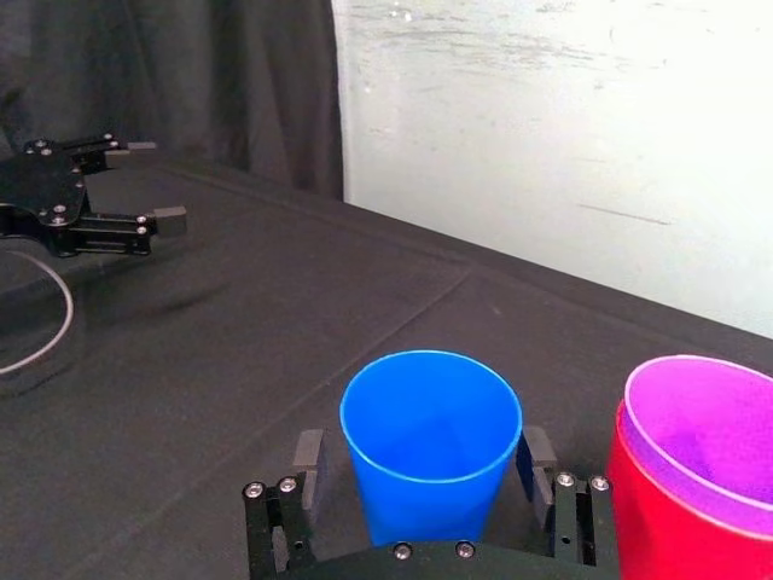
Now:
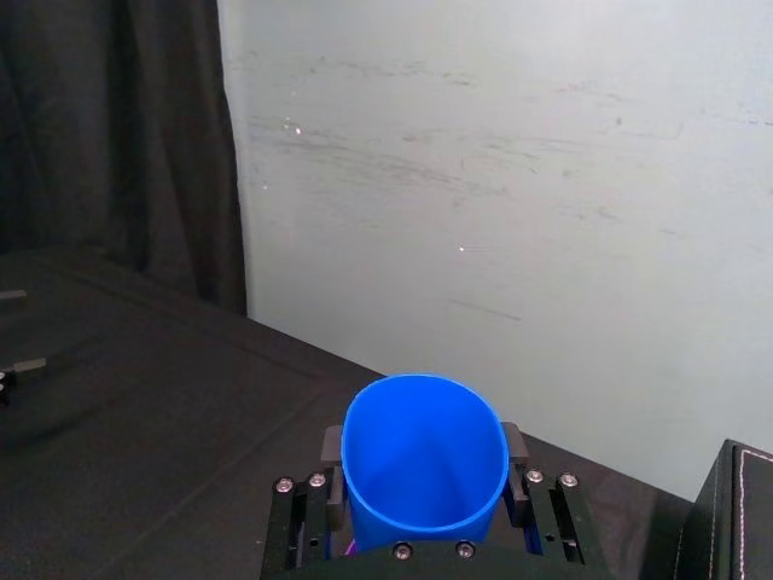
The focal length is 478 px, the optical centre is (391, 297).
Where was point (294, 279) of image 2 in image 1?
[396, 192]
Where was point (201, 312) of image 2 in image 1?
[317, 204]
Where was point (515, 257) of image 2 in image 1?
[669, 147]
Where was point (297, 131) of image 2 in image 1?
[407, 17]
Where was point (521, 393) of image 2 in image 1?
hidden
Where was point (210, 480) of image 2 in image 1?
[361, 354]
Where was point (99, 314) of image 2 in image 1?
[214, 206]
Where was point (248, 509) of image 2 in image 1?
hidden
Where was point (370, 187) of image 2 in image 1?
[490, 77]
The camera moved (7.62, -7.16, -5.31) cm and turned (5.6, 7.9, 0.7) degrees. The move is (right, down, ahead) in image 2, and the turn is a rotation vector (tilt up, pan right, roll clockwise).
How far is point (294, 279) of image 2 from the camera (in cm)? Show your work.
Match in image 1: (396, 192)
Lens distortion: small
With the camera's turn undone = (396, 192) rotated by (-5.6, -7.9, -0.7) degrees = (329, 240)
Parallax in y = 240 - 279 = -39 px
Pixels from centre = 240 - 297 = -57 px
Depth = (focal length * move down - pixels from centre * move ahead) / parallax = (478 * (-7.16) - (-57) * (-5.31)) / (-39) = (-3422.48 - 302.67) / (-39) = -3725.15 / (-39) = 95.5 cm
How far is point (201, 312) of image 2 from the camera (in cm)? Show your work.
Match in image 1: (317, 204)
Lens distortion: small
With the camera's turn undone = (317, 204) rotated by (-5.6, -7.9, -0.7) degrees = (248, 251)
Parallax in y = 251 - 312 = -61 px
Pixels from centre = 251 - 297 = -46 px
Depth = (focal length * move down - pixels from centre * move ahead) / parallax = (478 * (-7.16) - (-46) * (-5.31)) / (-61) = (-3422.48 - 244.26) / (-61) = -3666.74 / (-61) = 60.1 cm
